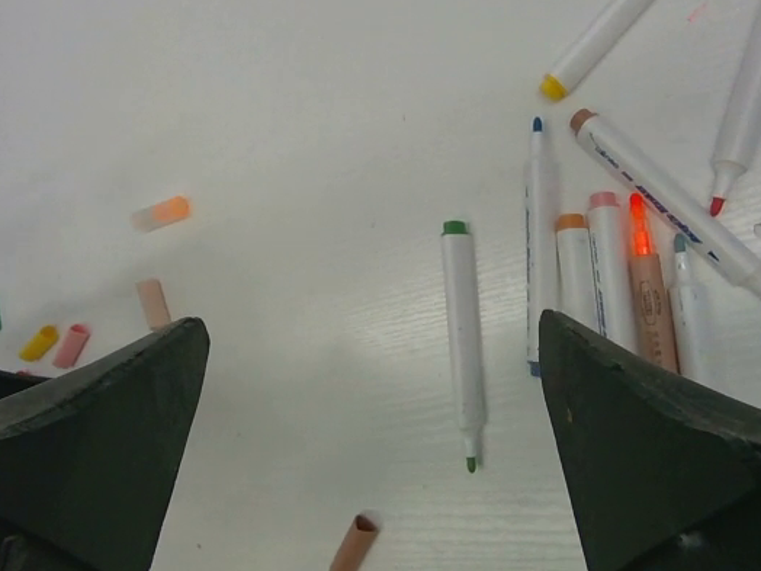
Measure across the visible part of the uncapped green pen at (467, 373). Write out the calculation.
Real span ~ 11.3 cm
Endpoints: (455, 219), (475, 470)
Span in the image = sqrt((475 - 455)**2 + (470 - 219)**2) = 252 px
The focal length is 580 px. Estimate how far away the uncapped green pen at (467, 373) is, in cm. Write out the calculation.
Distance = focal length * real span / span in the image = 580 * 11.3 / 252 = 26.0 cm
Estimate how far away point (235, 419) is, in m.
0.32
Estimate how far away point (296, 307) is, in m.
0.31
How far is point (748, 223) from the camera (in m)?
0.21
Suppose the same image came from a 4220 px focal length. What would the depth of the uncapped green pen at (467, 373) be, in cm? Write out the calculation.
Distance = focal length * real span / span in the image = 4220 * 11.3 / 252 = 189.2 cm
